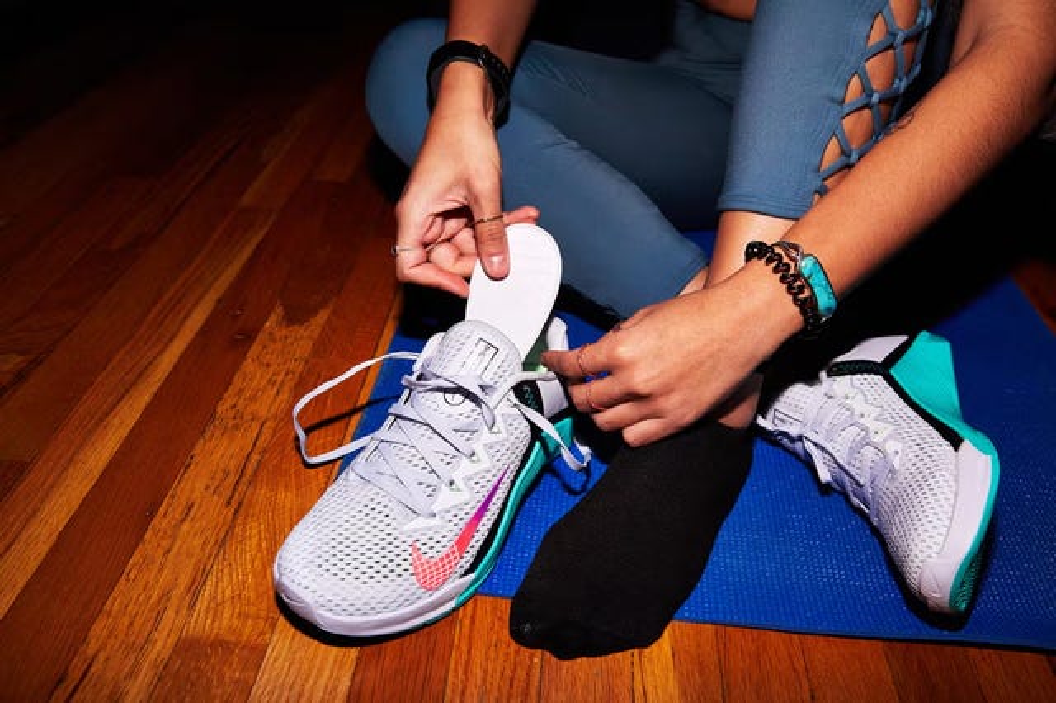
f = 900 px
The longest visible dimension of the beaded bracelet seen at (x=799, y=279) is 59 millimetres.
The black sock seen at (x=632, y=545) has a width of 96 millimetres.
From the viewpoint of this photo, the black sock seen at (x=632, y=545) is 598 millimetres away.
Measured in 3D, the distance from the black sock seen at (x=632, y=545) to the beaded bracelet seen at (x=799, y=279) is 206 millimetres.
